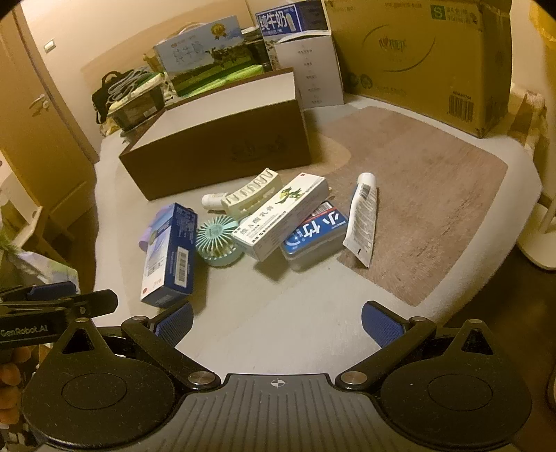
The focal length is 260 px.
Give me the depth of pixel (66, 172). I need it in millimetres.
1448 millimetres
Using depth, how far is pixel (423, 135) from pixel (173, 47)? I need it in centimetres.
73 centimetres
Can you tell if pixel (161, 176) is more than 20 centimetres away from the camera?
yes
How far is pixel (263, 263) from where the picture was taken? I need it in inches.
12 inches
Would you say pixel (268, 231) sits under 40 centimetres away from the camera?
yes
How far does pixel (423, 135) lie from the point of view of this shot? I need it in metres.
0.41 metres
